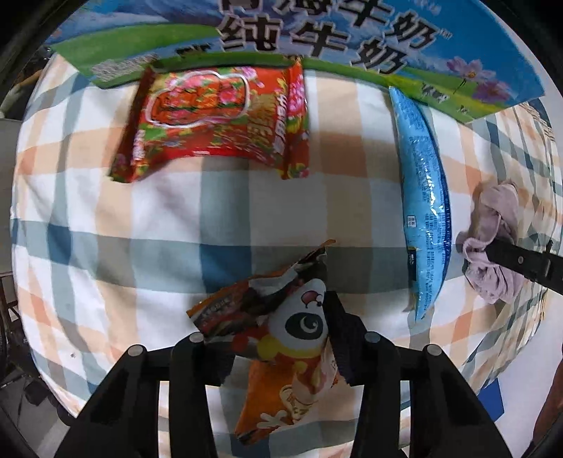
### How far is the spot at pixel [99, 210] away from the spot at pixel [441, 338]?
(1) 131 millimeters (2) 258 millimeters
2

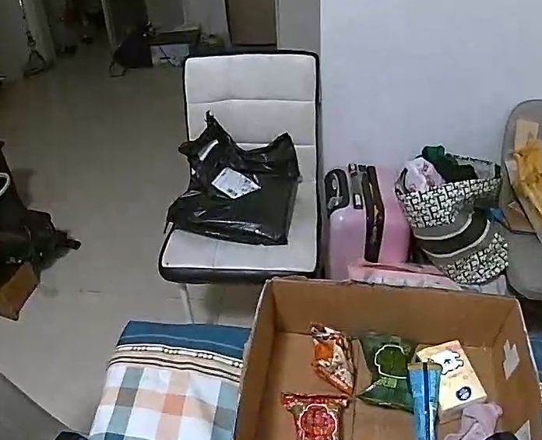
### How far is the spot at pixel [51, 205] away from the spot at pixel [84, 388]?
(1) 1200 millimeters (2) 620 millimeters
1

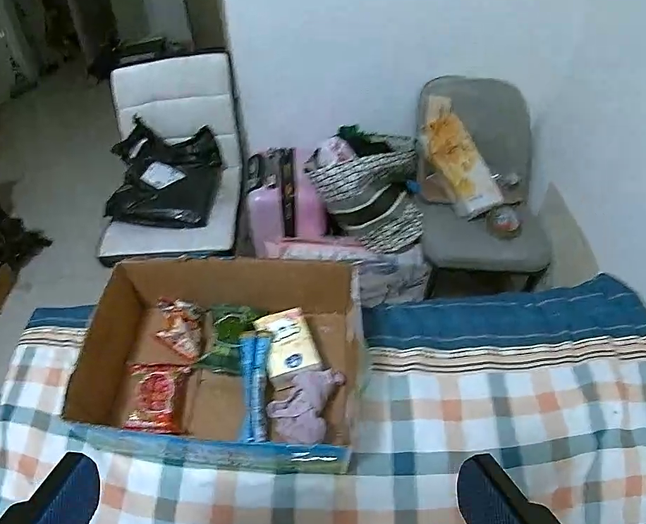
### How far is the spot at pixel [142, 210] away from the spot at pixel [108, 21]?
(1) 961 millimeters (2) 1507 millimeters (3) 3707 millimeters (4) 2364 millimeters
3

